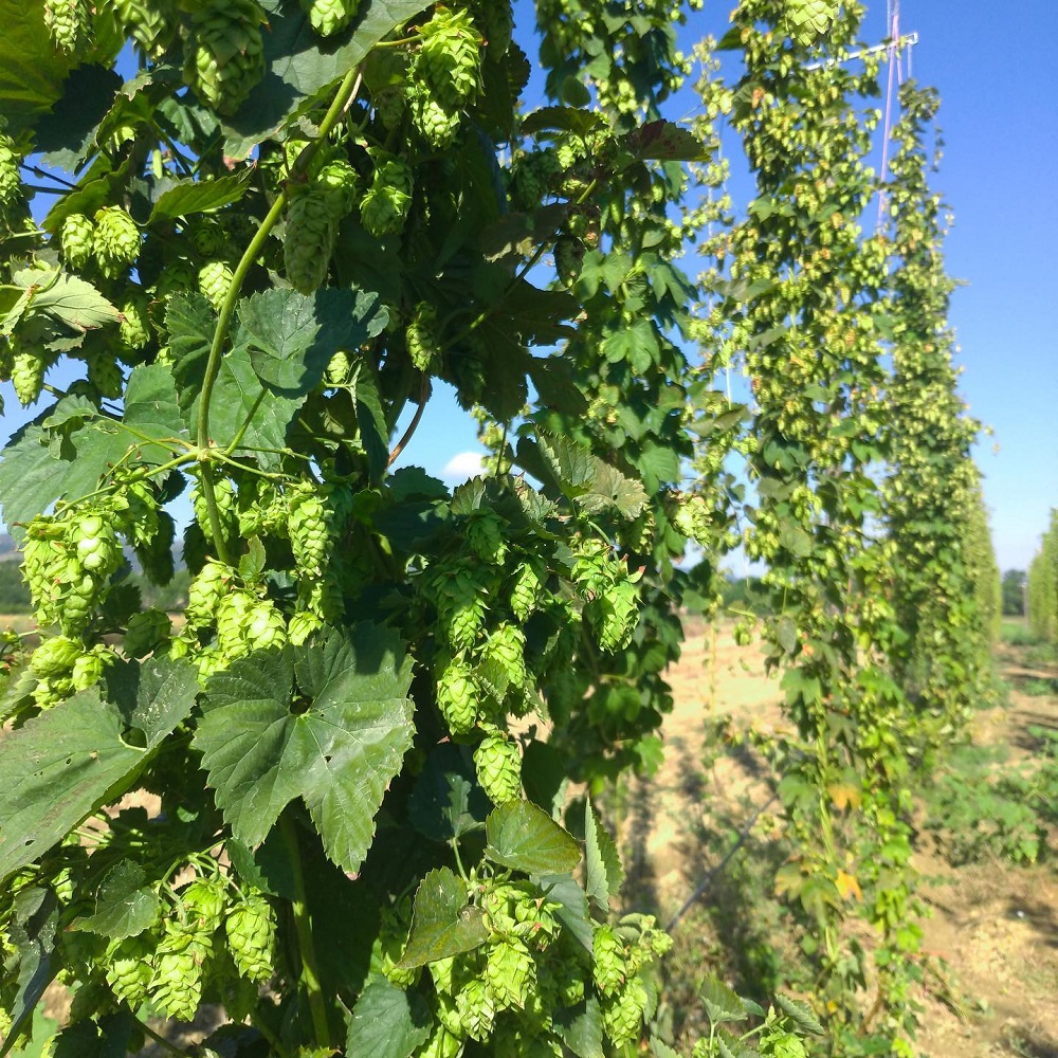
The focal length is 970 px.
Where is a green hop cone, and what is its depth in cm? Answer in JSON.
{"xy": [309, 237], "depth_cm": 41.5}
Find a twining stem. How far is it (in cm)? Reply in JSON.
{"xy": [232, 301], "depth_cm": 39.2}
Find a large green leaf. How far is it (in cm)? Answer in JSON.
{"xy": [310, 736], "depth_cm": 46.5}
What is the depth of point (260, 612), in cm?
44.4
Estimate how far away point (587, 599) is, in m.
0.495
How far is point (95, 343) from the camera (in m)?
0.542
